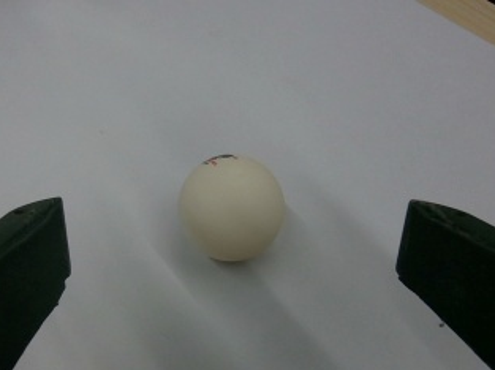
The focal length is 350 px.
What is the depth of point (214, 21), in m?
0.213
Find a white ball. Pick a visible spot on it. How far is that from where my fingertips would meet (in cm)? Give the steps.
Where the fingertips would meet: at (230, 209), depth ≈ 11.2 cm
White ball: at (230, 201), depth ≈ 11.4 cm
Forward = object depth − fingertip depth = 11.4 − 11.2 = 0.2 cm
Right of the fingertips ≈ 0.0 cm
Down from the fingertips ≈ -0.2 cm
Total distance = √(forward² + right² + down²) = √(0.2² + 0.0² + (-0.2)²) = 0.3 cm
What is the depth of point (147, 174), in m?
0.155
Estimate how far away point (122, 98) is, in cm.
17.7
